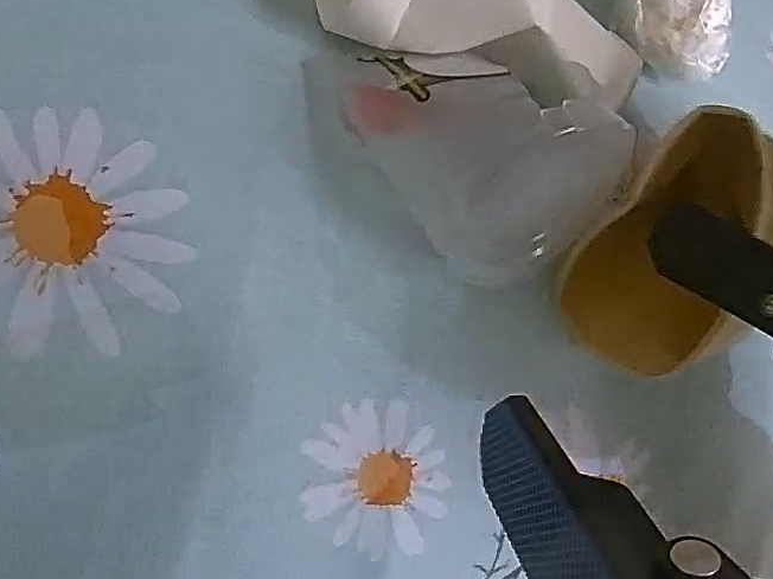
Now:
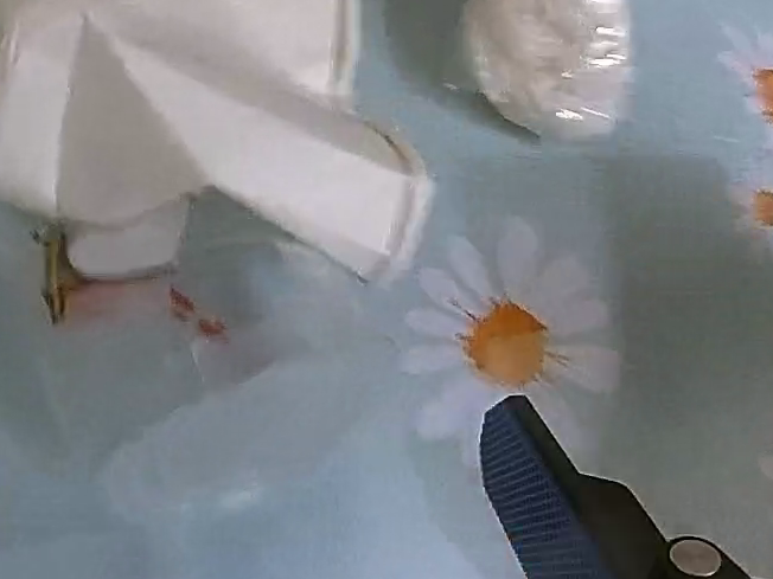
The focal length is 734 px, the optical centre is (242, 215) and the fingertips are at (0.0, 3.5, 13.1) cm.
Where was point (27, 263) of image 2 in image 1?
[348, 82]
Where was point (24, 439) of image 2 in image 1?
[338, 218]
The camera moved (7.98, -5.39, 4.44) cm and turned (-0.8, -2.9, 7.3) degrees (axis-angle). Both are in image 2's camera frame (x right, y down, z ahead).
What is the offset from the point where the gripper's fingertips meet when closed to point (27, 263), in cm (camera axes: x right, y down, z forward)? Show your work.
In image 1: (348, 82)
Lens distortion: small
Corrected for the turn = (348, 82) rotated by (0.8, 2.9, -7.3) degrees = (368, 55)
Disparity in x = 368 - 27 = 341 px
Pixels from centre = 368 - 242 = 126 px
Depth = (focal length · move right - pixels from centre · move ahead) / disparity = (734 · 7.98 - 126 · 4.44) / 341 = (5857.32 - 559.44) / 341 = 5297.88 / 341 = 15.5 cm
Right of the camera ≈ -4.7 cm
Down from the camera ≈ 1.0 cm
From the fingertips = (right, down, depth) - fingertips = (-4.7, 1.0, 15.5) - (0.0, 3.5, 13.1) = (-4.7, -2.5, 2.4) cm
Between the fingers? no
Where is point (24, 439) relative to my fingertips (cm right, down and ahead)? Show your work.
In image 1: (338, 218)
Lens distortion: large, but it mostly cancels out here
Corrected for the turn = (338, 218) rotated by (0.8, 2.9, -7.3) degrees = (375, 193)
Disparity in x = 375 - 24 = 351 px
Pixels from centre = 375 - 242 = 133 px
Depth = (focal length · move right - pixels from centre · move ahead) / disparity = (734 · 7.98 - 133 · 4.44) / 351 = (5857.32 - 590.52) / 351 = 5266.8 / 351 = 15.0 cm
Right of the camera ≈ -4.8 cm
Down from the camera ≈ 4.9 cm
From the fingertips = (right, down, depth) - fingertips = (-4.8, 4.9, 15.0) - (0.0, 3.5, 13.1) = (-4.8, 1.4, 1.9) cm
Between the fingers? no
